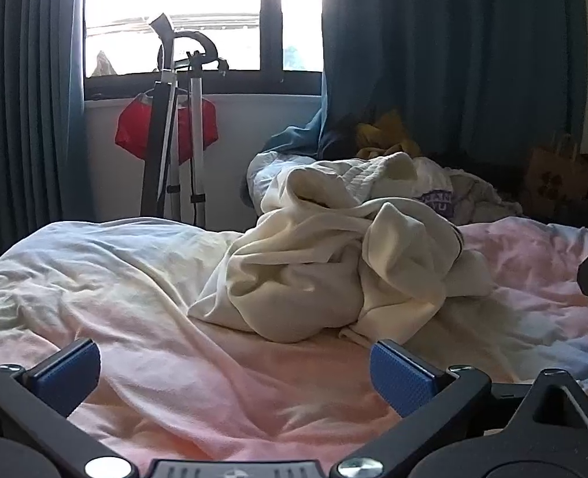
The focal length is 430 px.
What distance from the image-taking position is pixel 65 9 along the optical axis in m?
1.436

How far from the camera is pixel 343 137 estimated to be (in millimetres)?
1412

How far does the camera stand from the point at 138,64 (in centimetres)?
173.5

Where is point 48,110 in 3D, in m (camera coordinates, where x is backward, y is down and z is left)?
(-1.525, -0.532, 0.988)

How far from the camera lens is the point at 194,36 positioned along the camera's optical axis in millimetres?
1225

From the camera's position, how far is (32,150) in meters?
1.537

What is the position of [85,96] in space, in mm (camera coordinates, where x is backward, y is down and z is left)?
(-1667, -627, 891)

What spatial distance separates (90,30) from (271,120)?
947 millimetres

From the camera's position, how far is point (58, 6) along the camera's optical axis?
4.694 feet

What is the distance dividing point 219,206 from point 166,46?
0.668 metres

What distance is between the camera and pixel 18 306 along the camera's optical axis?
1.360ft

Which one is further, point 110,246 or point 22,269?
point 110,246

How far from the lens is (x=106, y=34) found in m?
1.679

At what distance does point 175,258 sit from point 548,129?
6.154ft

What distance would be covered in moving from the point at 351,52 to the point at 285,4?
466mm

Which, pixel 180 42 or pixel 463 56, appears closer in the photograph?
pixel 180 42

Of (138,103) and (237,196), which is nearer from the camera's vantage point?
(138,103)

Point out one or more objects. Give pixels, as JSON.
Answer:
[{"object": "crumpled cream-white garment", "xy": [341, 265]}]
